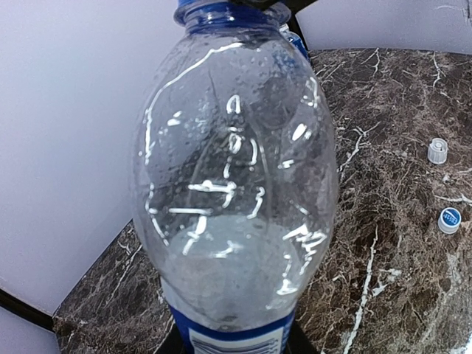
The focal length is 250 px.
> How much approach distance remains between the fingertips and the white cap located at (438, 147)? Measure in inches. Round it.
8in
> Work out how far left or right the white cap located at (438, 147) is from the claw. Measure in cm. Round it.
Right 30cm
